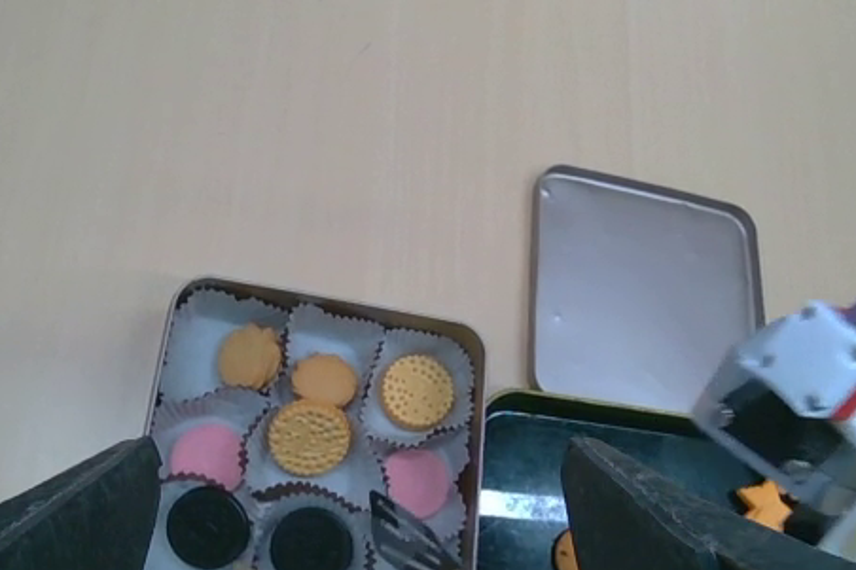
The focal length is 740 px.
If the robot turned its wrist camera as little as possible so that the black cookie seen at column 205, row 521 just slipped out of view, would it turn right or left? Right
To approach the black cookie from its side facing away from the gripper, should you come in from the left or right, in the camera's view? Left
